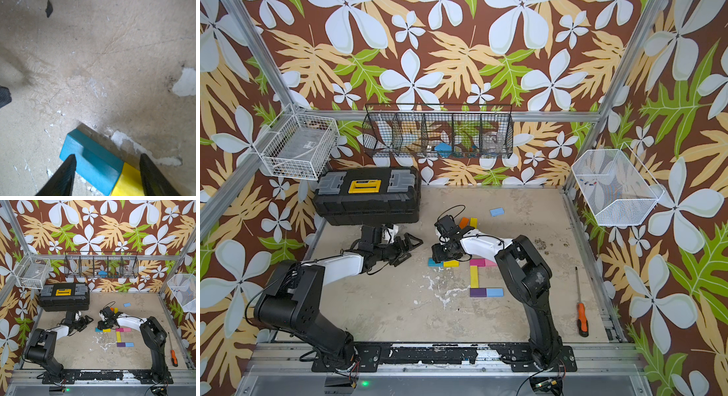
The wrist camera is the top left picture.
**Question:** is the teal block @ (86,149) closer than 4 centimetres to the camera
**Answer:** Nope.

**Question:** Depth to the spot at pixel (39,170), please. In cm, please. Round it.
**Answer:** Close to 15 centimetres.

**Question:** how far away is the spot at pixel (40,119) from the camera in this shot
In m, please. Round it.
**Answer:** 0.14 metres, roughly.

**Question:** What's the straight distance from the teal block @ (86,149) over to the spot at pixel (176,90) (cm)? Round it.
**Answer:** About 9 centimetres apart.

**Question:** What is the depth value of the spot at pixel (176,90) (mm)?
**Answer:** Depth: 83 millimetres.

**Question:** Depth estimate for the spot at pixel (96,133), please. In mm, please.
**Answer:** Its depth is about 115 millimetres.

